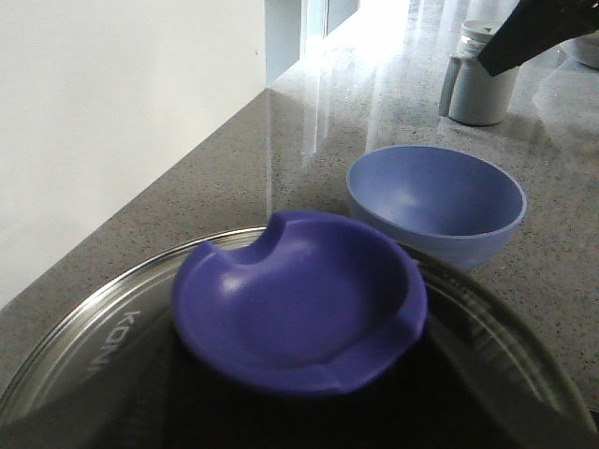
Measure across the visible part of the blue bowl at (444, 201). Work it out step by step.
True size ≈ 14.6 cm
Edges: (355, 162), (512, 232)
Apparent size = sqrt((512 - 355)^2 + (232 - 162)^2) = 172 px
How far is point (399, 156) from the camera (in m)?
0.445
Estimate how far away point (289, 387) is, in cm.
9.5
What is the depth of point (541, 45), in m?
0.340
